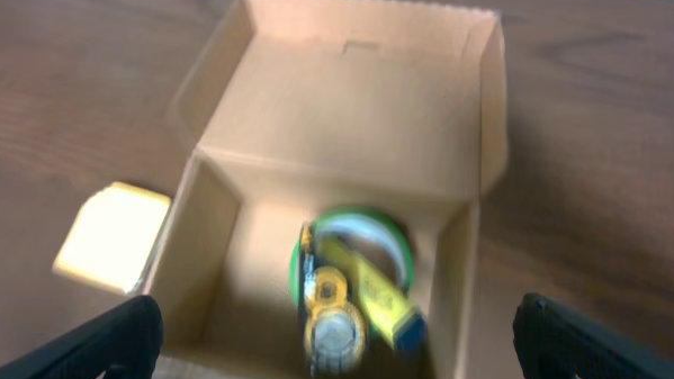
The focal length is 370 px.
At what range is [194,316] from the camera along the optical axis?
28.8 centimetres

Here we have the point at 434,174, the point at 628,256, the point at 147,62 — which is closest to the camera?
the point at 434,174

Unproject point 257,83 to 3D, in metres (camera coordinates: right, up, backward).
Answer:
(-0.061, 0.081, -0.278)

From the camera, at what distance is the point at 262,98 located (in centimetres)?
27.1

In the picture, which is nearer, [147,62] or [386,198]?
[386,198]

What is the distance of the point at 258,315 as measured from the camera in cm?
30.8

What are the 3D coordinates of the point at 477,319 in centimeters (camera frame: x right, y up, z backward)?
(11.5, -10.7, -29.9)

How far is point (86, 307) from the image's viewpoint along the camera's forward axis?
1.050ft

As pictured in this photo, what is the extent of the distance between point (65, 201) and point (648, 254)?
1.758ft

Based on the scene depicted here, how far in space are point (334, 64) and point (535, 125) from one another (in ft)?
0.681

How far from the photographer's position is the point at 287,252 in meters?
0.324

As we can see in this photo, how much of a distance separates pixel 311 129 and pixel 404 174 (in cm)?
7.3

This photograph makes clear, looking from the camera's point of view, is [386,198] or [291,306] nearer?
[386,198]

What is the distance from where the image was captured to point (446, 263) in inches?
10.89

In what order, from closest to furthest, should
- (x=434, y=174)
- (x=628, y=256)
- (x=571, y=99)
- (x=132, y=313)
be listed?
1. (x=132, y=313)
2. (x=434, y=174)
3. (x=628, y=256)
4. (x=571, y=99)

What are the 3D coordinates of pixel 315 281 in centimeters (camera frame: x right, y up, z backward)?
(-1.5, -6.3, -25.1)

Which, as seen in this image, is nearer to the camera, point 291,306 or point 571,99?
point 291,306

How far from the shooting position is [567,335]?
7.4 cm

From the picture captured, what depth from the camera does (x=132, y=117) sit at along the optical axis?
1.259ft

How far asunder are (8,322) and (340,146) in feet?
1.106

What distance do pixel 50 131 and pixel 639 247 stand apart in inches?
22.87

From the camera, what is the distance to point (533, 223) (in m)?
0.323
